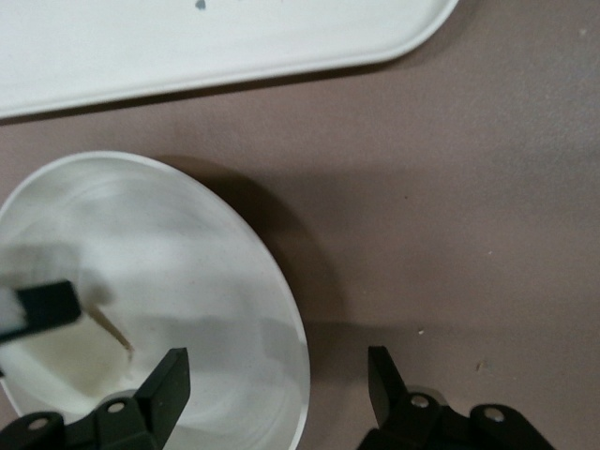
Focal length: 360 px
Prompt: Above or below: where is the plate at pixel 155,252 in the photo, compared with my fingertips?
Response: Above.

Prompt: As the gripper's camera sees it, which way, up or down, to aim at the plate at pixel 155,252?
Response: Up.

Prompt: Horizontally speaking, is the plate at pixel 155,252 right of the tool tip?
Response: No.

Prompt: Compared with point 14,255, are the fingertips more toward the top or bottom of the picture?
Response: Bottom.

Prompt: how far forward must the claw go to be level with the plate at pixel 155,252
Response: 3.8 centimetres.

